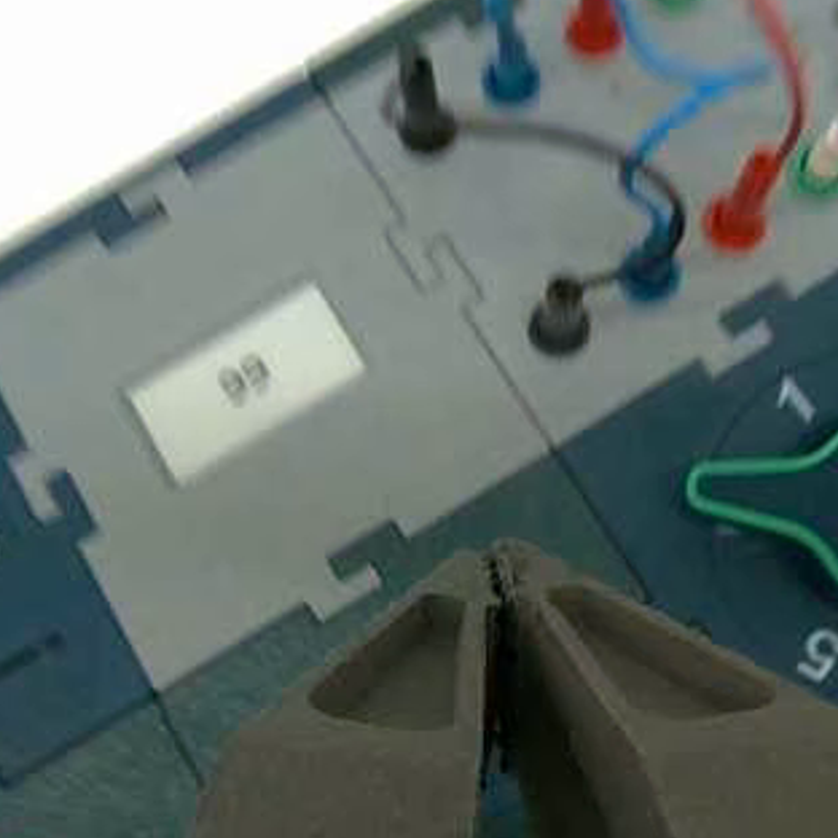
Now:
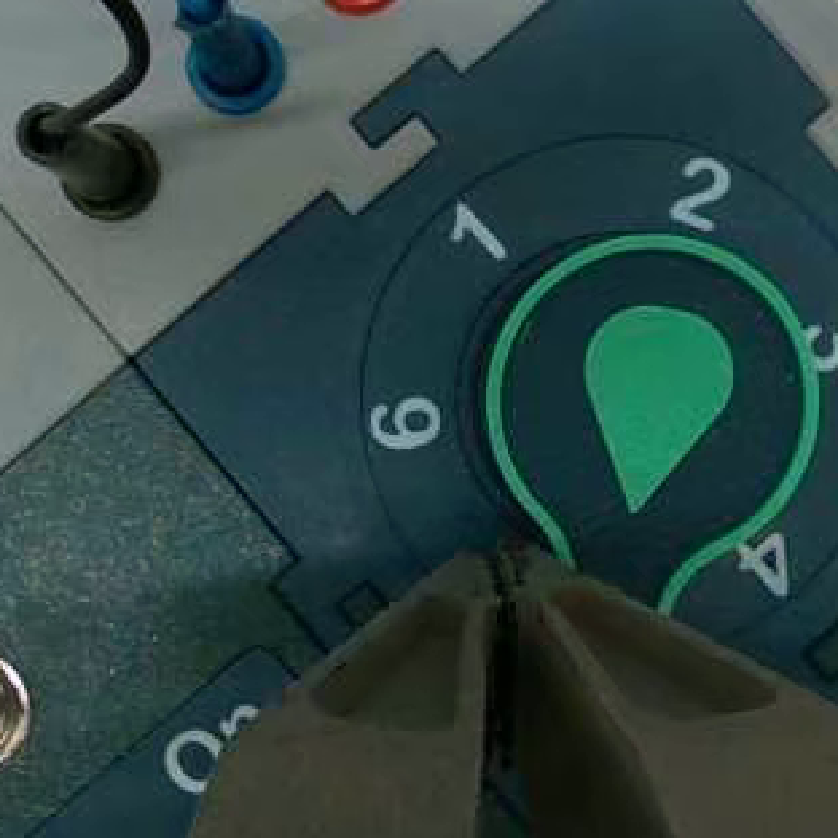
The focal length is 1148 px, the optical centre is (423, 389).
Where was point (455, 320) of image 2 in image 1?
[776, 455]
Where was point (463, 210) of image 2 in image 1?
[788, 383]
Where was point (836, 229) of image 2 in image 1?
out of view
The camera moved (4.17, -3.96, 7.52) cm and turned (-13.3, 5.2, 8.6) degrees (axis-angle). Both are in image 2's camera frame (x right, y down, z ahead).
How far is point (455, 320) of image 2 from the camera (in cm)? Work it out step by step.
In image 1: (776, 455)
Lens distortion: small
Without the rotation = (776, 455) rotated by (13.3, -5.2, -8.6) degrees = (656, 143)
Disparity in x = 656 − 455 = 201 px
Pixels from centre = 656 − 423 = 233 px
Depth = (focal length × move right − pixels from centre × move ahead) ÷ disparity = (1148 × 4.17 − 233 × 7.52) ÷ 201 = (4787.16 − 1752.16) ÷ 201 = 3035 ÷ 201 = 15.1 cm
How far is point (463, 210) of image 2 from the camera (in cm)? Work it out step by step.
In image 1: (788, 383)
Lens distortion: small
Without the rotation = (788, 383) rotated by (13.3, -5.2, -8.6) degrees = (661, 67)
Disparity in x = 661 − 463 = 198 px
Pixels from centre = 661 − 423 = 238 px
Depth = (focal length × move right − pixels from centre × move ahead) ÷ disparity = (1148 × 4.17 − 238 × 7.52) ÷ 198 = (4787.16 − 1789.76) ÷ 198 = 2997.4 ÷ 198 = 15.1 cm
